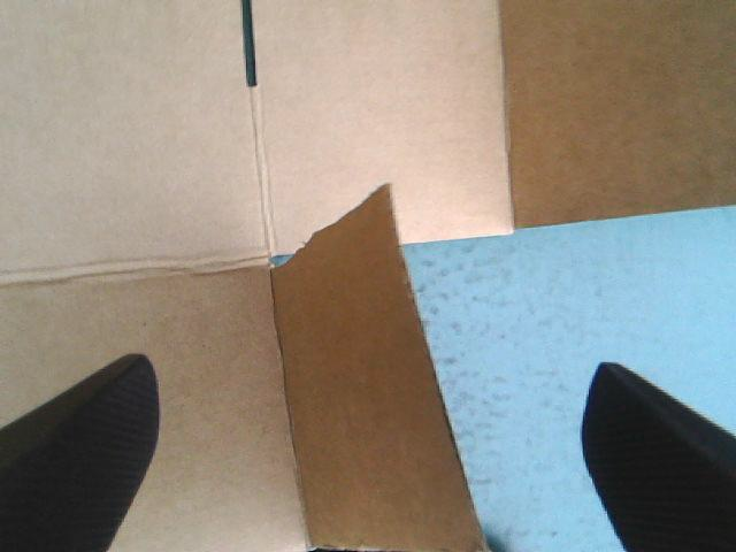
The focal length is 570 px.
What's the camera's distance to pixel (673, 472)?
Looks like 9.1 cm.
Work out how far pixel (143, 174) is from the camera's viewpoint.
It's about 19.1 cm away.
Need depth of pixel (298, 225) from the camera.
Somewhere near 21.1 cm.
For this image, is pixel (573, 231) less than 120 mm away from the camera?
no
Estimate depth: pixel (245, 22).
20.5 cm, roughly.
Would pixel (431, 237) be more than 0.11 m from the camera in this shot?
yes
